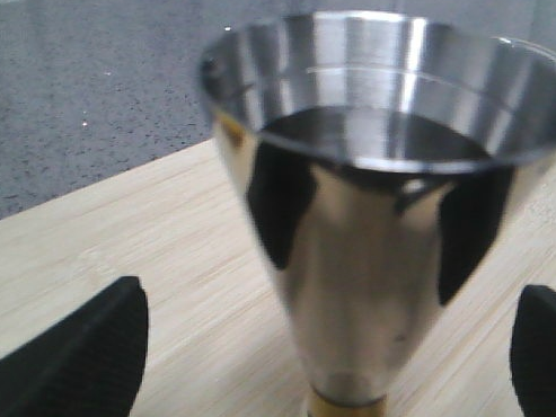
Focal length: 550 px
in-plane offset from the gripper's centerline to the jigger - Right: 1 centimetre; up: 4 centimetres
